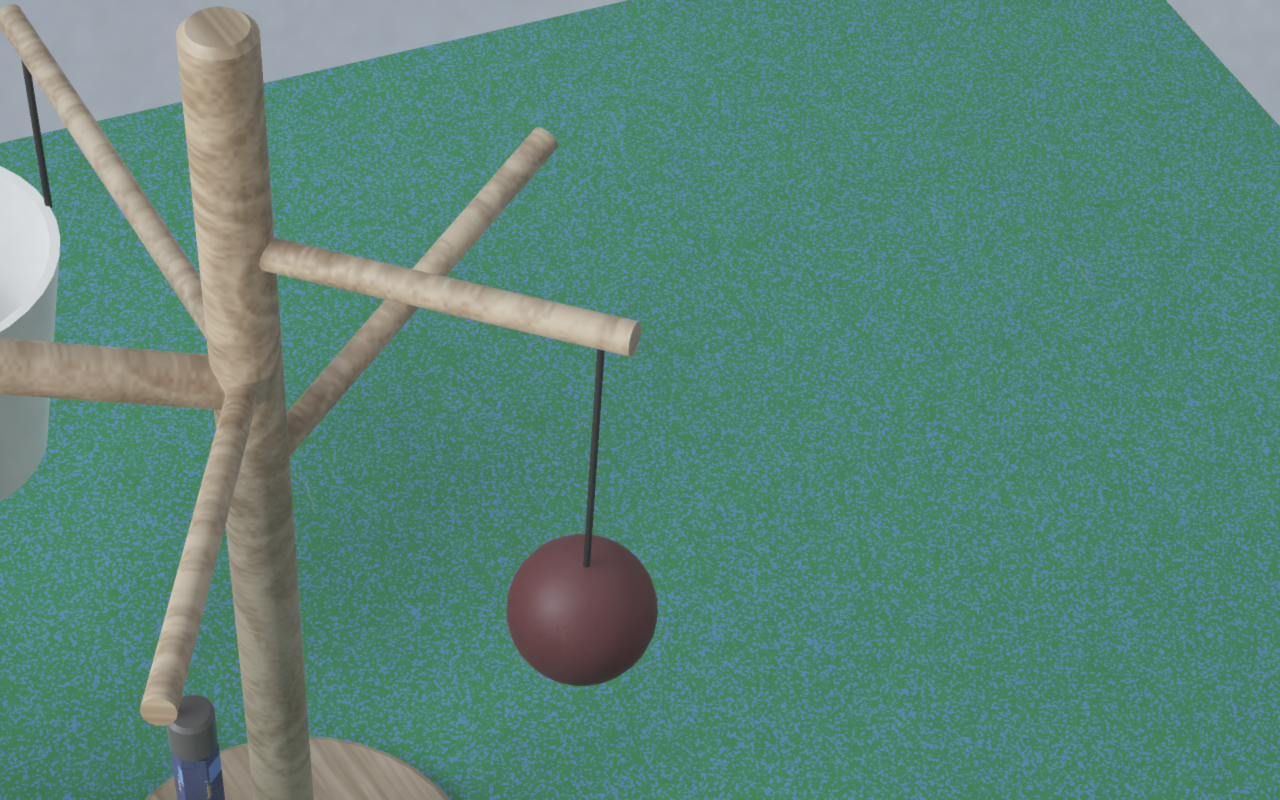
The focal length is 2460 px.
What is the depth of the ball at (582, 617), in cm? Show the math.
Actual span ≈ 3.9 cm
Endpoints: (582, 534), (582, 685)
Apparent span = 685 - 534 = 151 px
Depth = focal length * actual span / apparent span = 2460 * 3.9 / 151 = 63.5 cm
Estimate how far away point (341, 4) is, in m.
2.187
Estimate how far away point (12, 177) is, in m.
0.734
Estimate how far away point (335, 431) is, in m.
0.962
